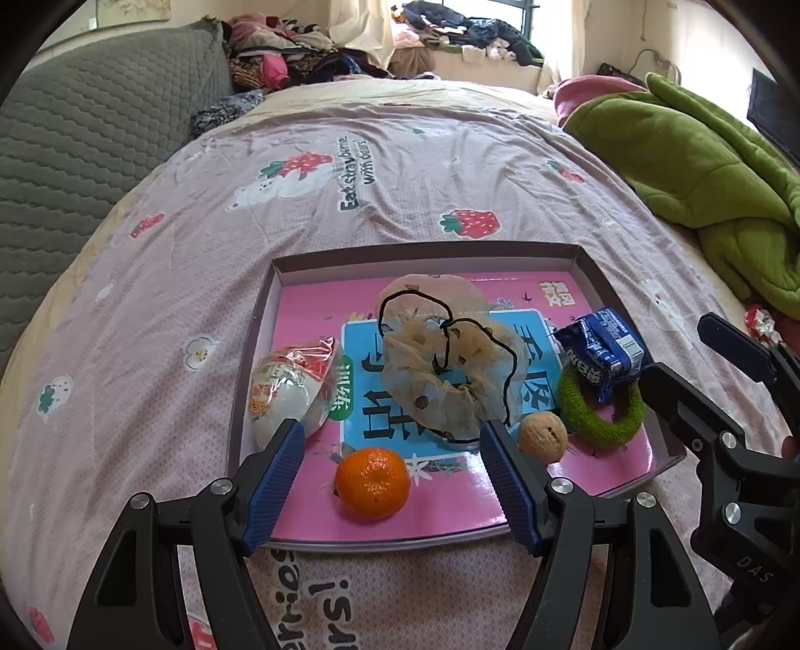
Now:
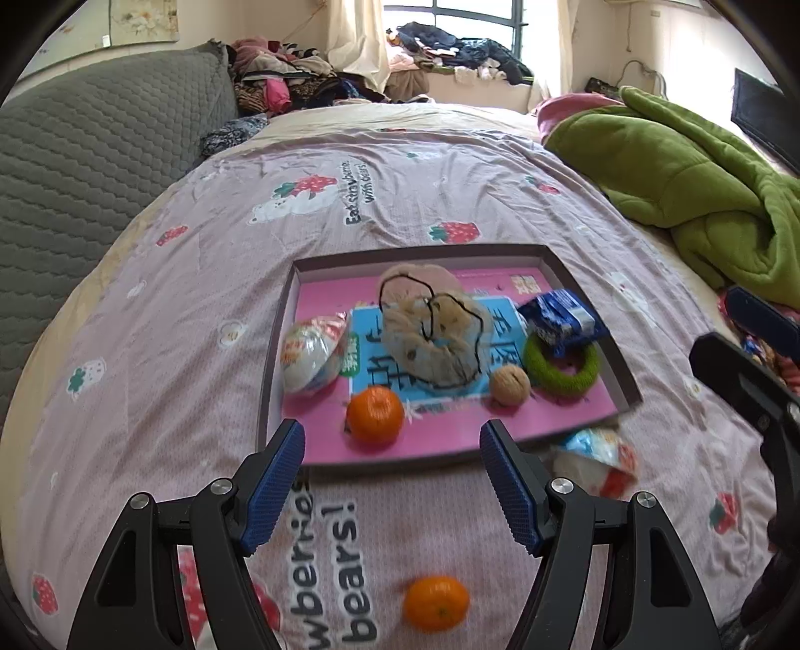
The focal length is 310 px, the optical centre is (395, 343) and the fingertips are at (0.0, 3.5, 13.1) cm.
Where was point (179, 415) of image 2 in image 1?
[144, 454]
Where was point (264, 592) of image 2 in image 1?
out of view
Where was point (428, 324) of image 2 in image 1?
[443, 354]
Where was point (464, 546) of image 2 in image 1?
[475, 630]
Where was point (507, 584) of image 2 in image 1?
out of view
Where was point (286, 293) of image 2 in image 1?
[264, 300]
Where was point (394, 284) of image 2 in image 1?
[399, 302]
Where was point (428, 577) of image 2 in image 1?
out of view
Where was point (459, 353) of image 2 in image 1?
[483, 397]
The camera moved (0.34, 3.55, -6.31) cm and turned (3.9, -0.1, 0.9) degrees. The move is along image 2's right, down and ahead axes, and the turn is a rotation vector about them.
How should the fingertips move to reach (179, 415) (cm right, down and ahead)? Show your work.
Same point in image 1: (144, 454)
Lens distortion: too large to triangulate
Depth by eye ≈ 22.4 cm
Right of the camera ≈ -19.5 cm
Down from the camera ≈ 6.5 cm
From the fingertips = (right, down, depth) − fingertips = (-19.5, 6.5, 22.4) − (0.0, 3.5, 13.1) = (-19.5, 3.0, 9.3) cm
Between the fingers? no
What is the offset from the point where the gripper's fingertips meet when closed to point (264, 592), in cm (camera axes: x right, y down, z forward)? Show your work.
Same point in image 1: out of view, so can't triangulate
Depth by eye ≈ 14.0 cm
Right of the camera ≈ -8.6 cm
Down from the camera ≈ 16.5 cm
From the fingertips = (right, down, depth) − fingertips = (-8.6, 16.5, 14.0) − (0.0, 3.5, 13.1) = (-8.6, 13.0, 0.9) cm
Between the fingers? no
